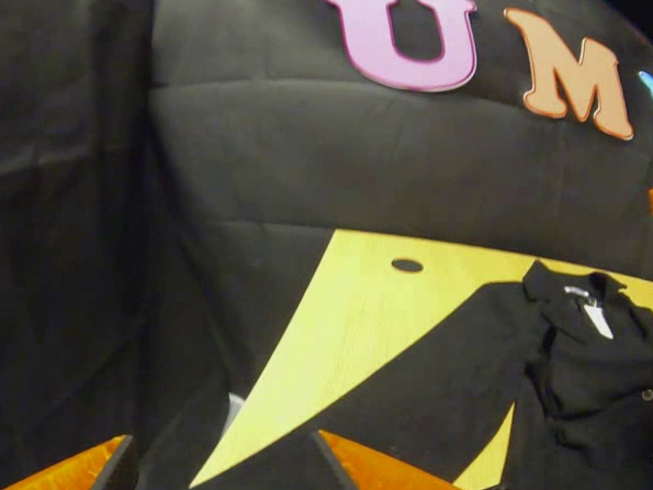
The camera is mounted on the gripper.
Prompt: Can you tell how far the yellow wooden table at (351, 327) is from the camera, in cm? Format: JSON
Response: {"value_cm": 38.4}

Prompt: So which is further, point (288, 444) or point (136, 182)? Format: JSON
Response: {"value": "point (136, 182)"}

Prompt: I'd like the distance from the camera to point (221, 359). Measure in cm. Format: JSON
Response: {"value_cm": 93.3}

Prompt: Need depth of point (41, 358) from the camera. Measure in cm. Format: JSON
Response: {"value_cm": 32.9}

Prompt: From the camera, how far is point (437, 138), in cm? Format: JSON
Response: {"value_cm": 64.9}

Prompt: Now find how far the yellow wooden table at (351, 327) is from point (504, 314). Measure in cm. Format: JSON
Response: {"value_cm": 21.4}

Prompt: Let me know the depth of point (504, 314). Measure in cm. Format: JSON
Response: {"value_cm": 41.3}

Prompt: What's the straight distance from point (41, 358) over to point (437, 138), in cm? Format: JSON
Response: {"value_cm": 80.4}

